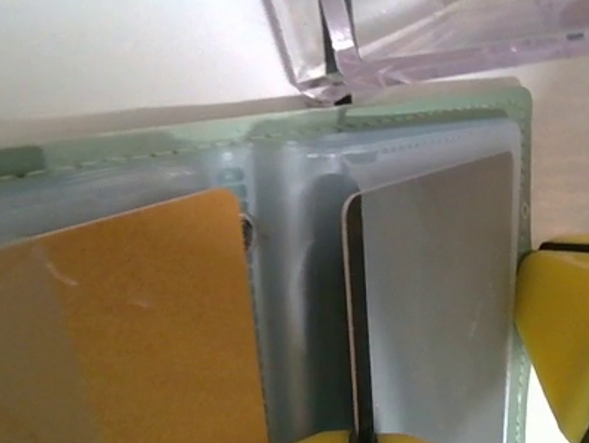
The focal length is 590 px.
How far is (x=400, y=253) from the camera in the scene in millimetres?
101

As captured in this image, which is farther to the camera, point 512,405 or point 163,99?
point 512,405

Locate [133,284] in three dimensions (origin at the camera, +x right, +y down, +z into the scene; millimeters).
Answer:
(-18, 7, 68)

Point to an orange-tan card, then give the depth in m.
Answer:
[80, 377], 0.065 m

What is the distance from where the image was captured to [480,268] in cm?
12.1

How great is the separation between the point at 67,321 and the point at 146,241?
1.2 centimetres

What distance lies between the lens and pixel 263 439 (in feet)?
0.269

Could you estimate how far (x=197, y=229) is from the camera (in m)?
0.072

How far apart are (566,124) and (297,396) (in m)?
0.102

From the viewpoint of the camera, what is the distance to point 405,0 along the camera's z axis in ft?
0.331

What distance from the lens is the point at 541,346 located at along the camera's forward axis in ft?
0.391

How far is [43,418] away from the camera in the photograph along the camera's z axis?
0.207 feet

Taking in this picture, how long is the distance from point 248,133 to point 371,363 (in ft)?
0.143

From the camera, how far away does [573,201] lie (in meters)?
0.153

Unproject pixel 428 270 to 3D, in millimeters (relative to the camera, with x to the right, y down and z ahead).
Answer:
(25, 9, 107)

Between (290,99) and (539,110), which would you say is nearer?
(290,99)

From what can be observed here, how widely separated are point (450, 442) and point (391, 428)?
0.025 m

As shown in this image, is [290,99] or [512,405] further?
[512,405]
